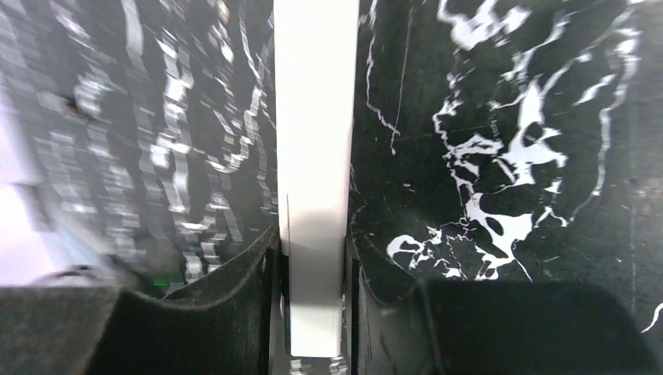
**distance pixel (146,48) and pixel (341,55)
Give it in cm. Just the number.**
19.9

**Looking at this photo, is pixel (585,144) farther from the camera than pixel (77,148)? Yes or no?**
No

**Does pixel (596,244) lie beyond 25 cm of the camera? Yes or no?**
No

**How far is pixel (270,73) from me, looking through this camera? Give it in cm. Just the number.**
18.4

